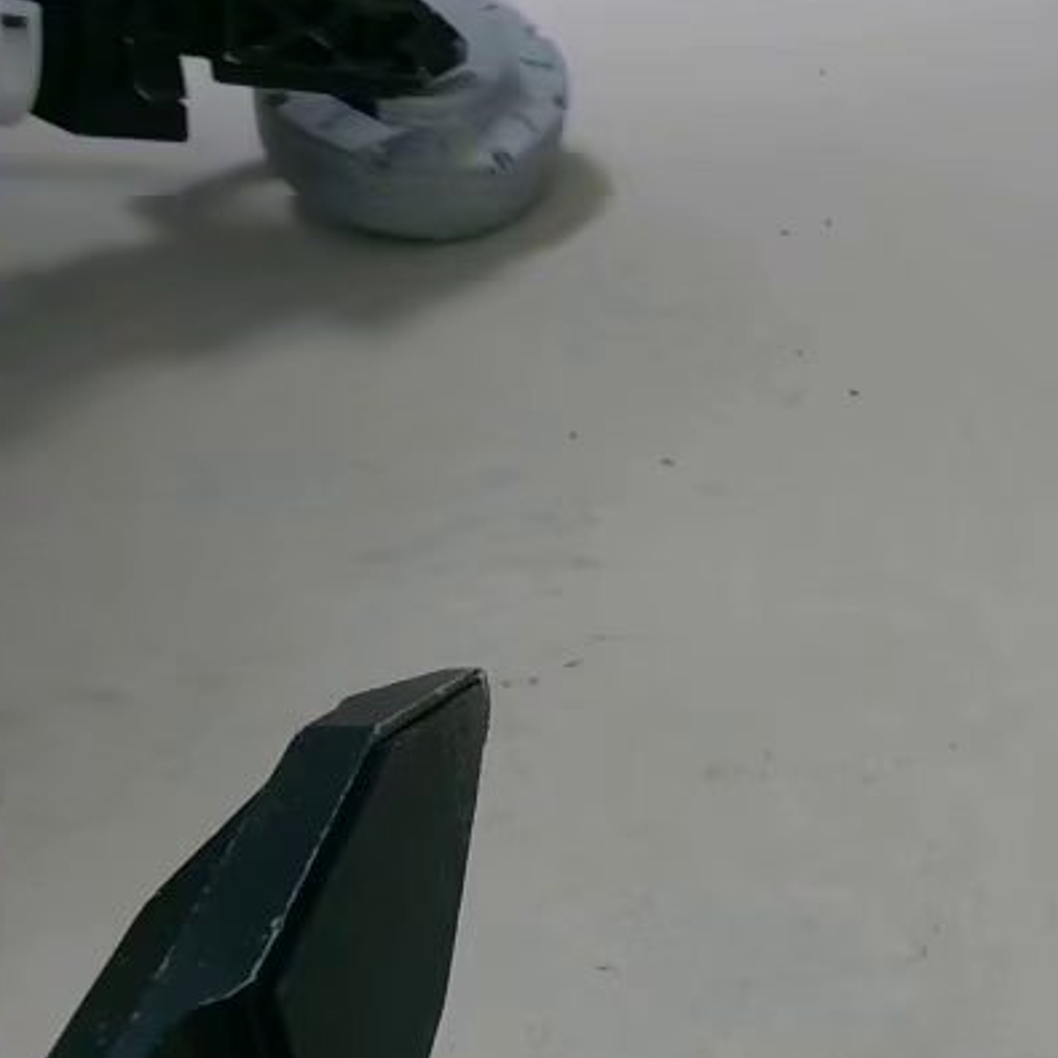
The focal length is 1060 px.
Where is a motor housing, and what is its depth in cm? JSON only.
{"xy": [416, 132], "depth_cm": 28.9}
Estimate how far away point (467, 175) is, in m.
0.29
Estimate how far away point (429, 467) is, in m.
0.24
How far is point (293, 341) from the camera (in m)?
0.28
